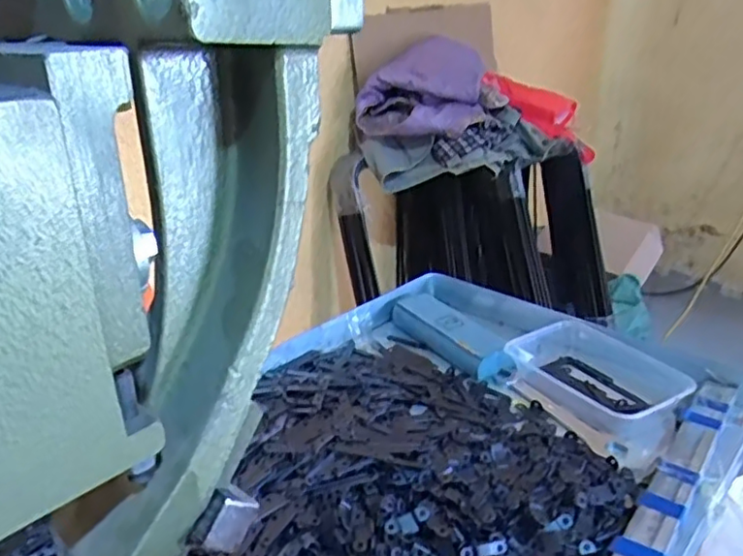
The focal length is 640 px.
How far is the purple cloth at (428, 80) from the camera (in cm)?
153.0
